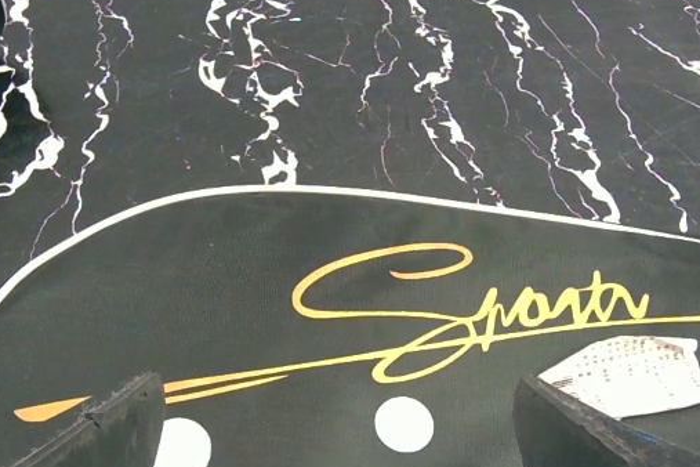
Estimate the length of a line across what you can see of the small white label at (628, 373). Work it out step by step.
True span ~ 2.9 cm
Opposite edges: (622, 336), (637, 417)
Span in pixels = sqrt((637 - 622)**2 + (417 - 336)**2) = 82 px
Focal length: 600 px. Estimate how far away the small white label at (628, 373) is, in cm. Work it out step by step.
Distance from the camera = focal length * true span / span in pixels = 600 * 2.9 / 82 = 21.2 cm
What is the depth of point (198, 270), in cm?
21.7
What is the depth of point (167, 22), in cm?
32.3
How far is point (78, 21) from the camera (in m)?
0.318
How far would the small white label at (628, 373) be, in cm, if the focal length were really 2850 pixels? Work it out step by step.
Distance from the camera = focal length * true span / span in pixels = 2850 * 2.9 / 82 = 100.8 cm
